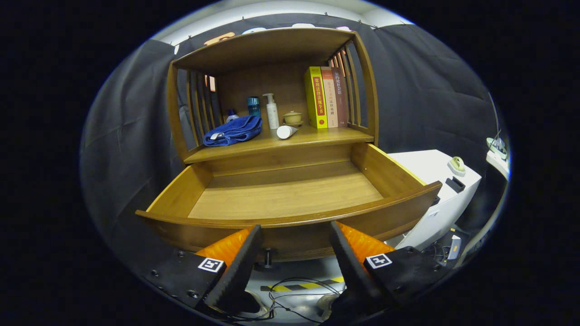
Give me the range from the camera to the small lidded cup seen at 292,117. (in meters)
Around 0.582 m.
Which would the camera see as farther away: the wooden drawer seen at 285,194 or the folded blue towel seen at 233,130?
The folded blue towel.
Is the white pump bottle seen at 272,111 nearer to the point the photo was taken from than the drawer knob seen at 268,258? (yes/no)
No.
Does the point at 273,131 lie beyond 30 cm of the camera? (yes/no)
Yes.
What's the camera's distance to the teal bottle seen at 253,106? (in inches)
Around 22.1 in.
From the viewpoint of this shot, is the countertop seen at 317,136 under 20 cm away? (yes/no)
No.
